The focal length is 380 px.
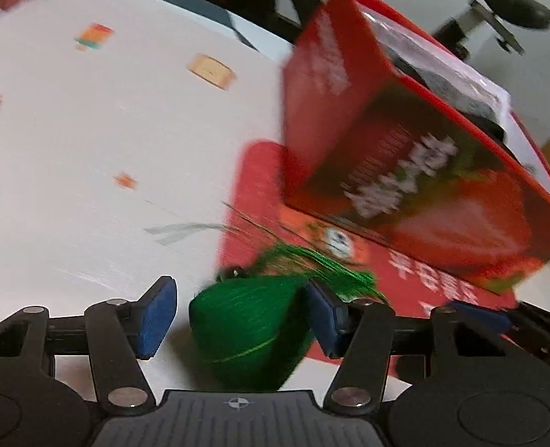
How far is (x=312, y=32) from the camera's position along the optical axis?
343 mm

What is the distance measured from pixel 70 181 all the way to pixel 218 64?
8.15 inches

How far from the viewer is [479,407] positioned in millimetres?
54

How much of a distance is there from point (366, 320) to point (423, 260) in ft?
0.832

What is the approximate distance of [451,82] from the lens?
1.242ft

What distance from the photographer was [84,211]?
188mm

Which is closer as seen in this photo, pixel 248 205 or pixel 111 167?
pixel 111 167

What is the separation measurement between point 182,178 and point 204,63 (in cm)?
15.0

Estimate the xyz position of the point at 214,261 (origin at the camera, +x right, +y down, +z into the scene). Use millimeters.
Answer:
(-35, 22, 217)

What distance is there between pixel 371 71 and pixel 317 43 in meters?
0.133

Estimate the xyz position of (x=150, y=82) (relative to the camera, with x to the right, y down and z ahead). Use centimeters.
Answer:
(-9.7, -11.1, 27.4)

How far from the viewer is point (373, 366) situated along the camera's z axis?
7.2 centimetres

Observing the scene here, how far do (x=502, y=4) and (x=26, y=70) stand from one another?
0.953 metres

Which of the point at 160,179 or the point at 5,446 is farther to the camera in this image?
the point at 160,179

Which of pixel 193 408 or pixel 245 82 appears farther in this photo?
pixel 245 82

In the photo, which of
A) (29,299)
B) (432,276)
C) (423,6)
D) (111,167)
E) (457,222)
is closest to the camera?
(29,299)

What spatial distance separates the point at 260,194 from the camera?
0.268 m

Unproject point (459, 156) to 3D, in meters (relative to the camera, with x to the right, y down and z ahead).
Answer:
(0.124, -0.042, 0.228)

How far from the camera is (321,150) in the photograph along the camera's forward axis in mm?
241

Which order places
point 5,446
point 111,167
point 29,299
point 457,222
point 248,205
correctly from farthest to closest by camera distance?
point 457,222 > point 248,205 > point 111,167 > point 29,299 > point 5,446

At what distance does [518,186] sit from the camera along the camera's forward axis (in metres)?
0.247

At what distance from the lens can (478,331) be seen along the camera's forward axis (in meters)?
0.082

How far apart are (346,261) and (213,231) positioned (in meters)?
0.104
